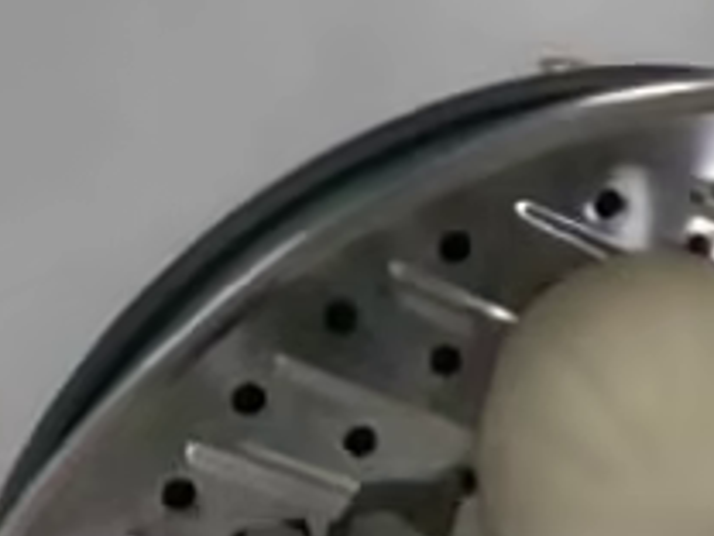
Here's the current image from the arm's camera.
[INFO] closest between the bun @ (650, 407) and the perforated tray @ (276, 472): The bun.
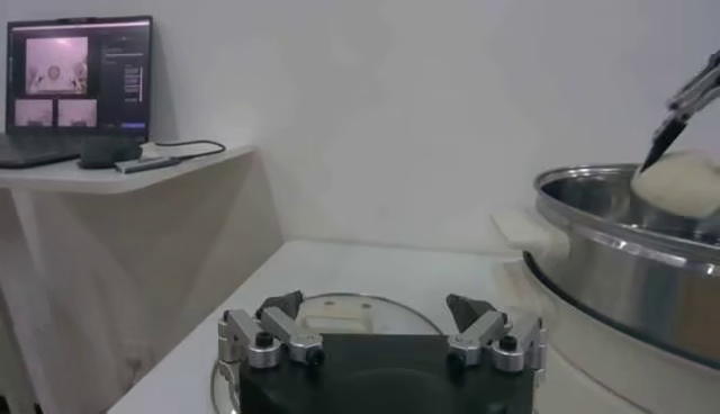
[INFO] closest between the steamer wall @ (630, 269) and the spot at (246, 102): The steamer wall @ (630, 269).
